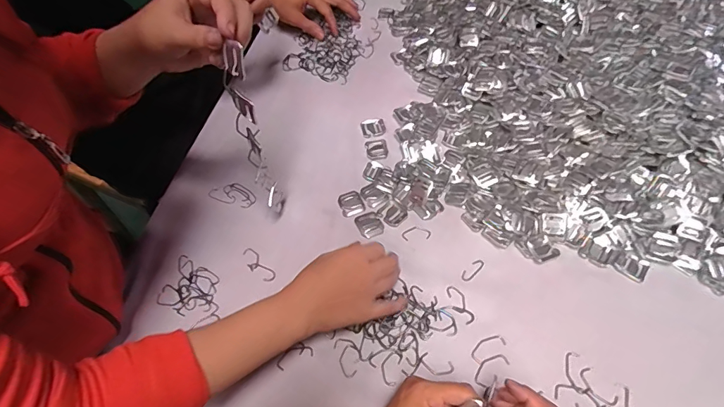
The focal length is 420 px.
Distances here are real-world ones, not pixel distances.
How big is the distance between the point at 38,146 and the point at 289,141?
36.7cm

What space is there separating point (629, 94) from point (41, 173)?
64.9 cm

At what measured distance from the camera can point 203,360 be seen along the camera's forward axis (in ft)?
1.095

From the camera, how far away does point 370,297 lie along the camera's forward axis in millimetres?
434

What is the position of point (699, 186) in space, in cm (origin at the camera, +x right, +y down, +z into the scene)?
(40.9, -2.1, 52.2)

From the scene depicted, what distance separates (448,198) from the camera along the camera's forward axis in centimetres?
55.6

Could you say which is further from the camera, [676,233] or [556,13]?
[556,13]

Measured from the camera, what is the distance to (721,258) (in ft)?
1.612

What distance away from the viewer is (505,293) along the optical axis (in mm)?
485

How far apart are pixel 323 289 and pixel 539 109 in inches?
15.47

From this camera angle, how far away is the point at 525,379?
435 millimetres

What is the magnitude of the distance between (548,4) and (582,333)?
528 mm

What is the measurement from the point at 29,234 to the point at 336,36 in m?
0.599

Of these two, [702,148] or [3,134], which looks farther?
[702,148]

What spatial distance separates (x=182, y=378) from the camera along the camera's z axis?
1.020 feet

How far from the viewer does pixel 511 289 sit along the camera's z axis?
487 millimetres

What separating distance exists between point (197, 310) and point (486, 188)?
1.273 ft

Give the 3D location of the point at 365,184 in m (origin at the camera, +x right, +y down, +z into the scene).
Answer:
(0.004, -0.025, 0.574)

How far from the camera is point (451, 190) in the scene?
561 mm

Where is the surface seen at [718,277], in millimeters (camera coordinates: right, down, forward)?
(401, 83, 486)

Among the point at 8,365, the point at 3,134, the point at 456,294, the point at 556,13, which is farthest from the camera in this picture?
the point at 556,13

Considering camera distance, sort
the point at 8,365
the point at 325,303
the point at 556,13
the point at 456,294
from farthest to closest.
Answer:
the point at 556,13 → the point at 456,294 → the point at 325,303 → the point at 8,365
